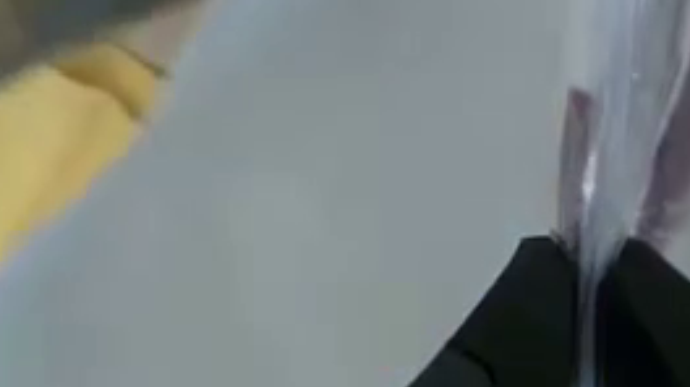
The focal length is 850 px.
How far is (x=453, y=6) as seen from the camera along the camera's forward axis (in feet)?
0.553

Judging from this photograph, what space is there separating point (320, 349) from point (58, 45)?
98 millimetres

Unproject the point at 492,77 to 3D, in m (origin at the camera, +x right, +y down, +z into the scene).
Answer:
(0.030, -0.024, 0.170)

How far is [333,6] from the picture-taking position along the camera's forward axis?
181 millimetres

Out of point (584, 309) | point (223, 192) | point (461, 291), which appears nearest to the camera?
point (584, 309)

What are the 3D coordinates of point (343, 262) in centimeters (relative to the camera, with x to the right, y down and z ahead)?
(0.0, 1.6, 20.2)

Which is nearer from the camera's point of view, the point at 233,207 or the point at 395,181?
the point at 395,181

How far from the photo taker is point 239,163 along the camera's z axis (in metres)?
0.207

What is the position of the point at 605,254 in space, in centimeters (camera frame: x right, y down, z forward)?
(3.0, 0.7, 9.5)

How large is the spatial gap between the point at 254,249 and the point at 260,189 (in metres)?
0.016

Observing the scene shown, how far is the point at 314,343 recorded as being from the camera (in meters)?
0.214

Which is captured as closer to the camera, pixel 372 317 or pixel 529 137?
pixel 529 137

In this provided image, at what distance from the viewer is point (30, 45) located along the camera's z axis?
22.6 cm

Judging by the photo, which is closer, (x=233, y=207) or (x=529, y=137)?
(x=529, y=137)

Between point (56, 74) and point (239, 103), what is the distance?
0.054 meters

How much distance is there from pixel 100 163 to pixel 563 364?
0.178m

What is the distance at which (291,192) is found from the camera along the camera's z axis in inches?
7.95

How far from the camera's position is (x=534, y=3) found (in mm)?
161

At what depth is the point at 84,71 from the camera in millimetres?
221

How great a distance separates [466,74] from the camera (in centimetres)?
17.2

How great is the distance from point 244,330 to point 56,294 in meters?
0.058

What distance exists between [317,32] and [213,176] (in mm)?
47

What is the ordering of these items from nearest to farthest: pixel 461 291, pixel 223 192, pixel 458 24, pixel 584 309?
1. pixel 584 309
2. pixel 458 24
3. pixel 461 291
4. pixel 223 192
